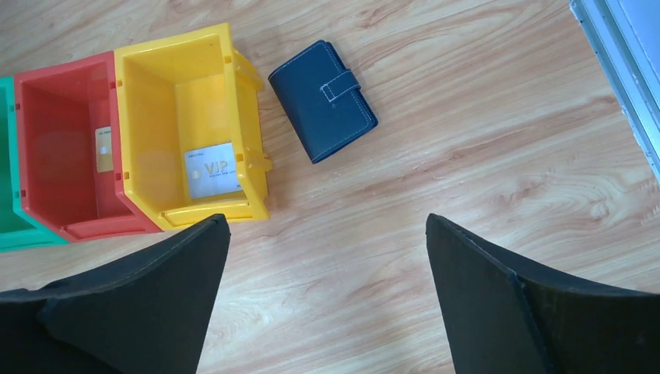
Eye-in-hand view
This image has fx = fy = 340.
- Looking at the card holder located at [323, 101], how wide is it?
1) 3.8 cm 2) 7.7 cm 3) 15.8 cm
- 2)
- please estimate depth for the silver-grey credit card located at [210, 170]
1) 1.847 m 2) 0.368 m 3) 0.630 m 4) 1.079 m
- 2)
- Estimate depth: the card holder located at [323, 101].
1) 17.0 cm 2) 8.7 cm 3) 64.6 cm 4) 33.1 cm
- 4)
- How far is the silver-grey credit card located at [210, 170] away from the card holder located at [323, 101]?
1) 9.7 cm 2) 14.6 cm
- 2)
